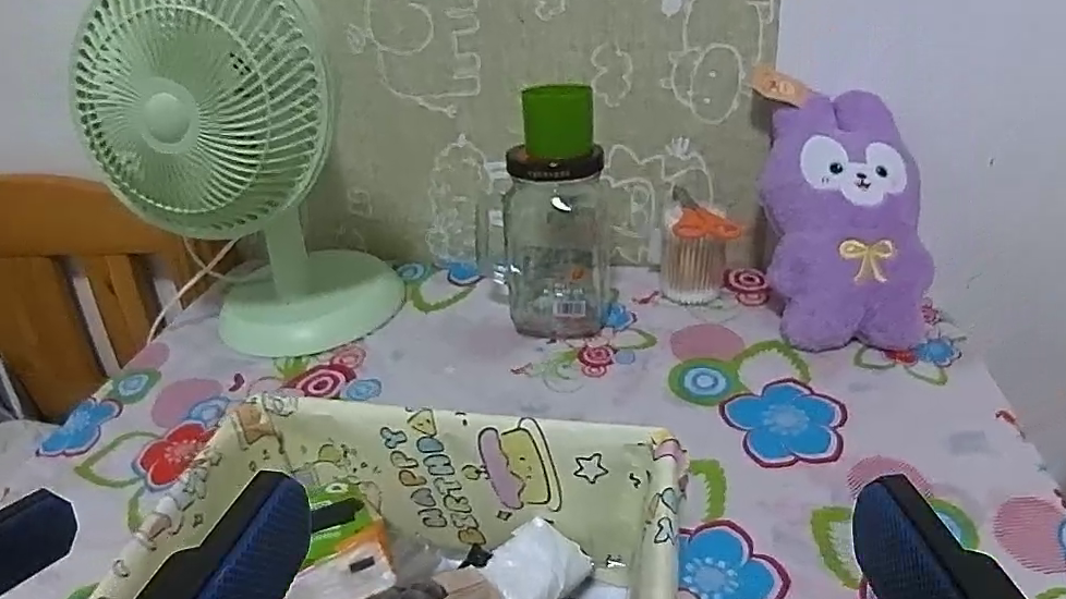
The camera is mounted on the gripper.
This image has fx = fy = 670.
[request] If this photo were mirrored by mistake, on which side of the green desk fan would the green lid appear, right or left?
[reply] left
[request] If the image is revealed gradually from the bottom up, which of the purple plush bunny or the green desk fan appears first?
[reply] the purple plush bunny
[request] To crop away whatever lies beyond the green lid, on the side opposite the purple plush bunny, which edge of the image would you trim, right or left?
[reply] left
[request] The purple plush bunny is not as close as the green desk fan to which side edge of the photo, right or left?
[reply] left
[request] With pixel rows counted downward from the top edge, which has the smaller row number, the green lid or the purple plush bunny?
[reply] the green lid
